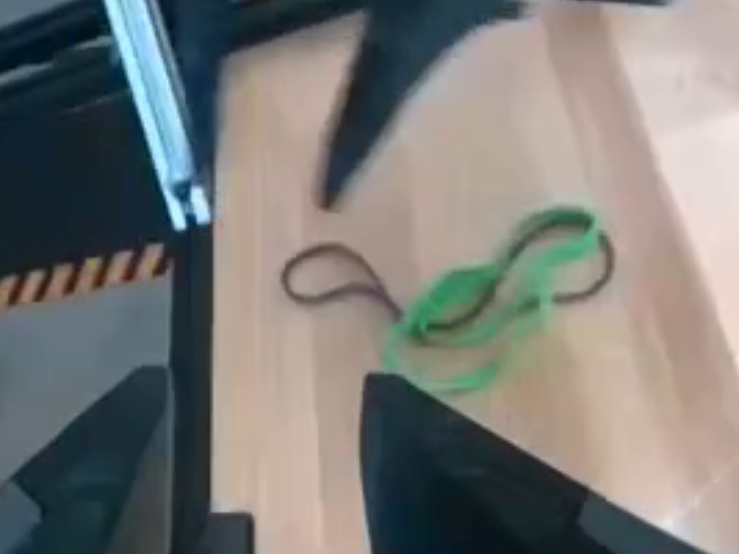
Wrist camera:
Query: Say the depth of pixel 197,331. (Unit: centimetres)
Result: The range from the camera to pixel 197,331 is 38.3 cm.
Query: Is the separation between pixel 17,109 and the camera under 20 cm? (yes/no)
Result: no
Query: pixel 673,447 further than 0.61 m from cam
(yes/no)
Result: no
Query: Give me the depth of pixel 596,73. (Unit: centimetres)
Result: Pixel 596,73 appears at a camera distance of 39.3 cm.
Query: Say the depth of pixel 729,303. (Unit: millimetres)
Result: Seen from the camera, pixel 729,303 lies at a depth of 325 mm.
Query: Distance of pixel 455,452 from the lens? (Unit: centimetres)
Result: The depth of pixel 455,452 is 8.6 cm.
